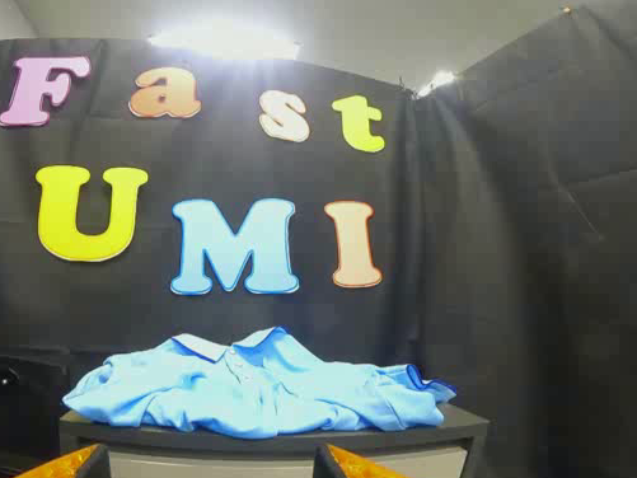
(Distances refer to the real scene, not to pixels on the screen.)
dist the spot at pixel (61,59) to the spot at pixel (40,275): 33.9 inches
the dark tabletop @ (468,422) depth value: 13.4 inches
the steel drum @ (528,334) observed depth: not in frame
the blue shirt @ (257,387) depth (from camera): 16.1 inches
